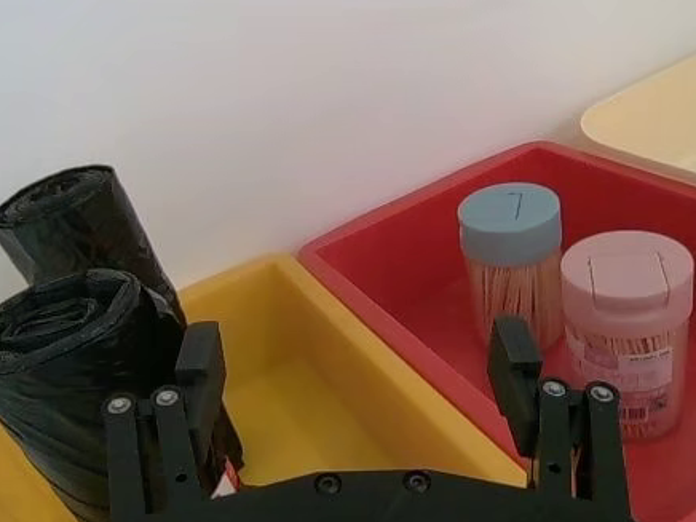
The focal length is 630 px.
[INFO] measured depth of point (x=486, y=286): 0.324 m
[INFO] proximity winner point (x=634, y=120) vs point (x=604, y=176): Point (x=604, y=176)
[INFO] point (x=494, y=166) distance from lens: 0.395 m
[INFO] point (x=253, y=259) camera distance: 0.352 m
[INFO] point (x=537, y=64) z-depth: 0.407 m
[INFO] point (x=486, y=90) camera range: 0.394 m
[INFO] distance point (x=486, y=286) to point (x=494, y=166): 0.103 m
[INFO] line length point (x=253, y=259) to point (x=634, y=120): 0.286 m
